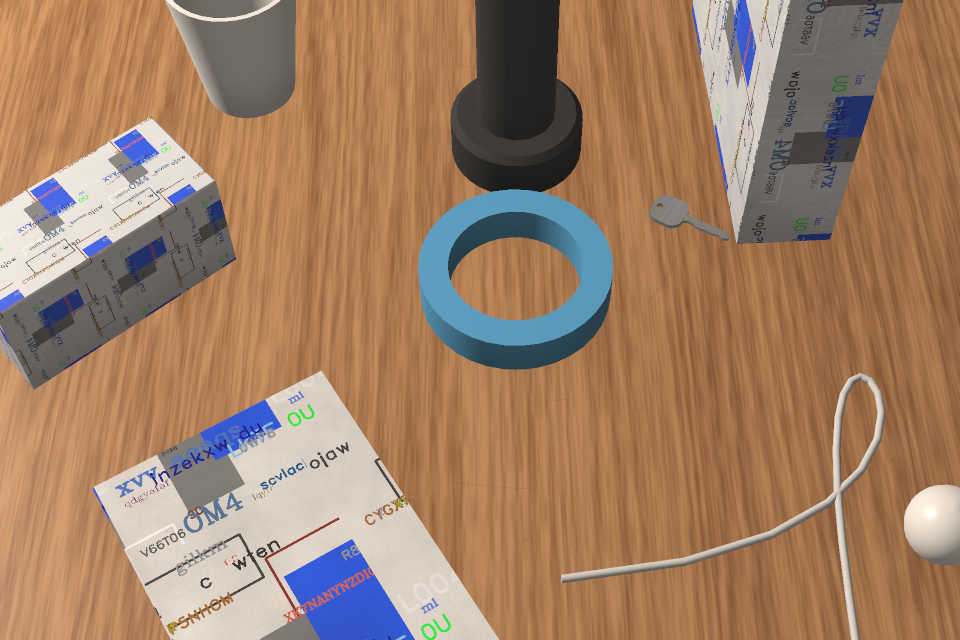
Prompt: Guess how far the ball located at [935, 524] is from the lens. Use millimeters.
Response: Roughly 684 millimeters from the viewpoint.

Prompt: So how far away from us is the key located at [679, 215] in this picture, in millimeters?
Response: It's 837 millimeters away.

Prompt: Figure out whether the spot at [311, 6] or the spot at [657, 561] is nearer the camera.
Response: It looks like the spot at [657, 561] is nearer.

